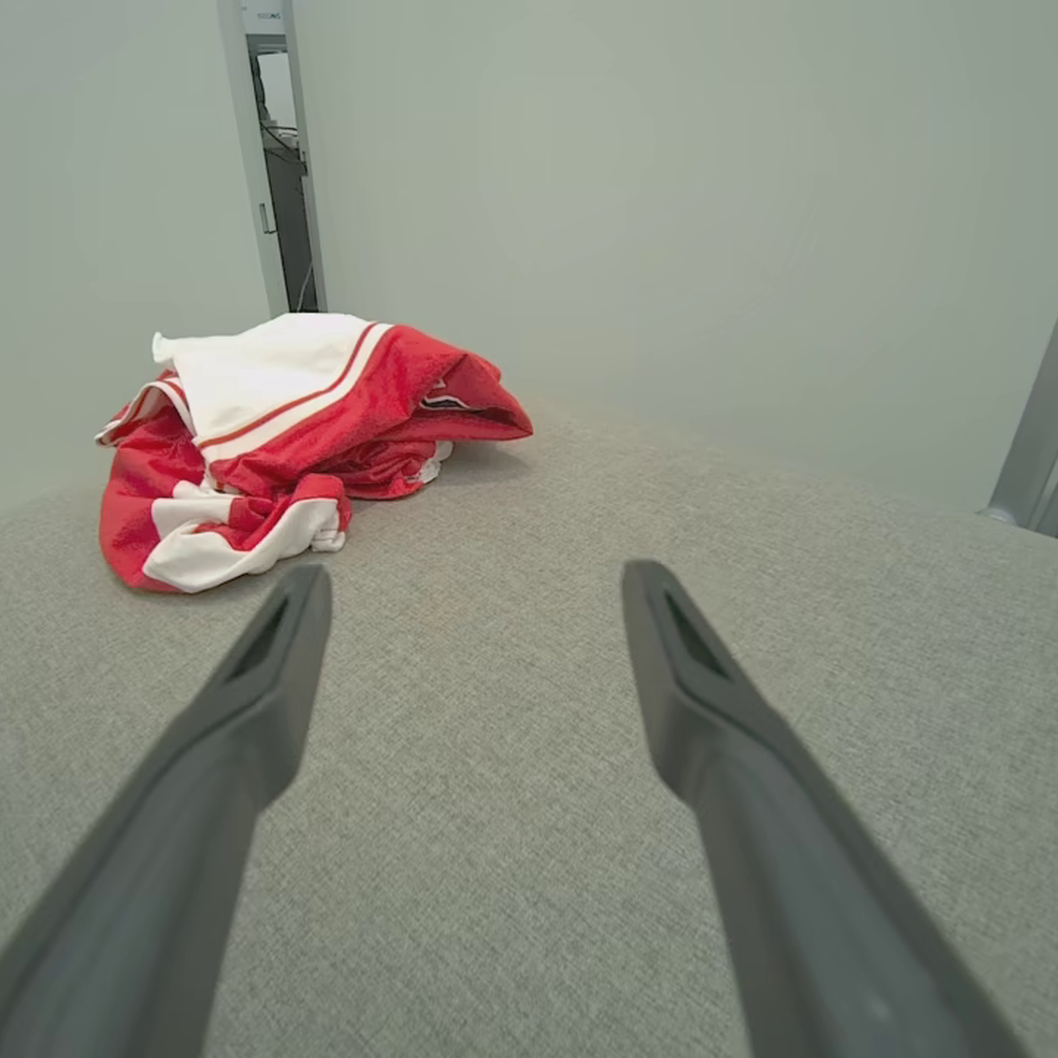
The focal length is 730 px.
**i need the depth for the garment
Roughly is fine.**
approximately 388 mm

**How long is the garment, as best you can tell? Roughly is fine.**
approximately 227 mm

